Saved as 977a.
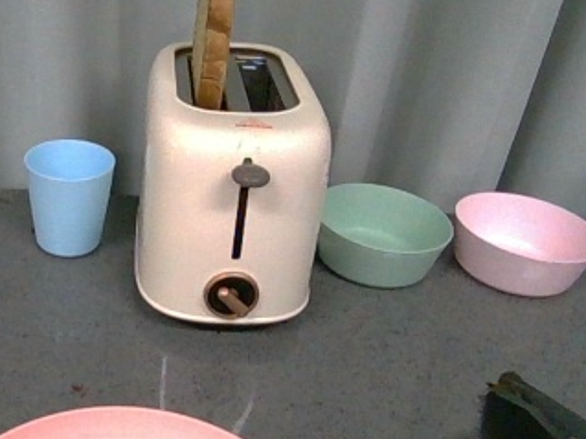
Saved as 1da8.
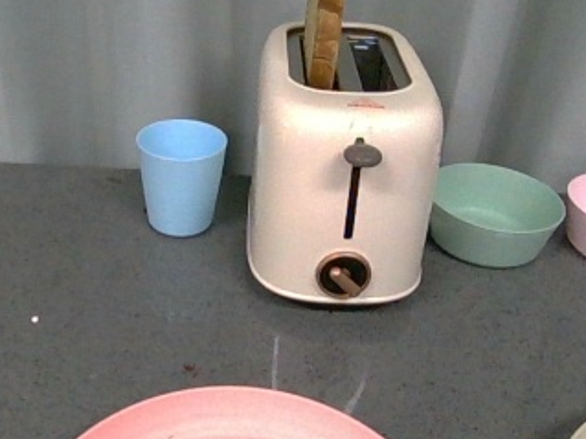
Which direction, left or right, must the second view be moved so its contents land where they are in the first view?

left

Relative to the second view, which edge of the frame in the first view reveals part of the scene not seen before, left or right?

right

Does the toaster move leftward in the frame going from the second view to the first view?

yes

